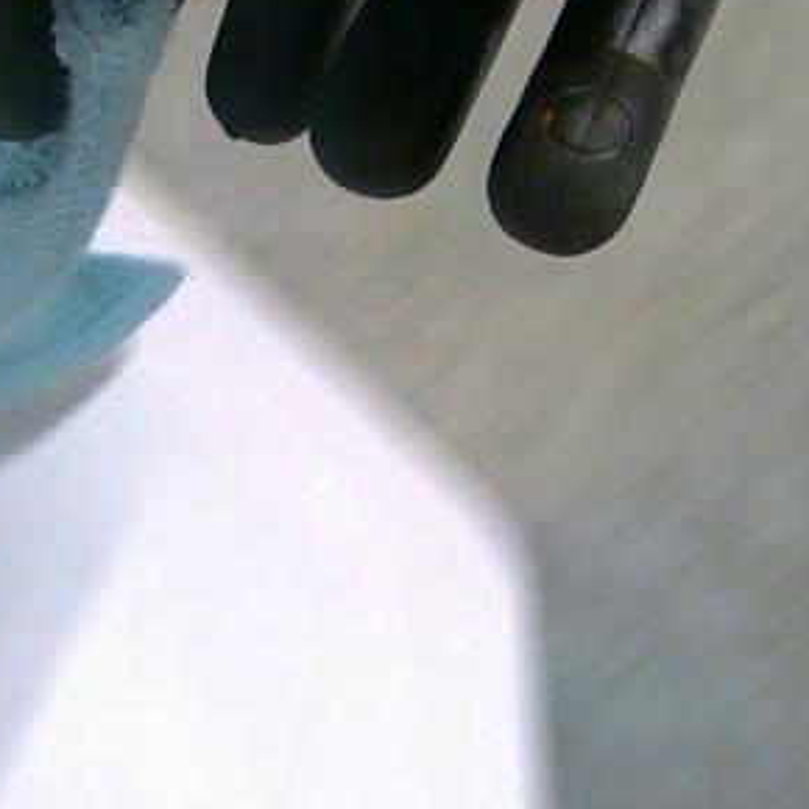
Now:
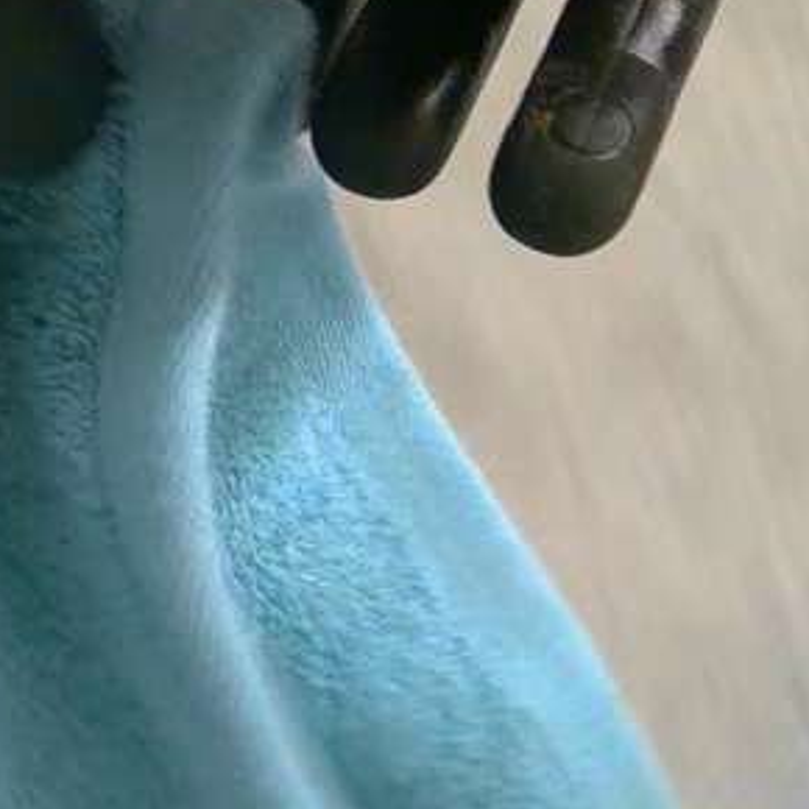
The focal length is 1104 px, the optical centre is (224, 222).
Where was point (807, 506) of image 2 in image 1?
[776, 146]
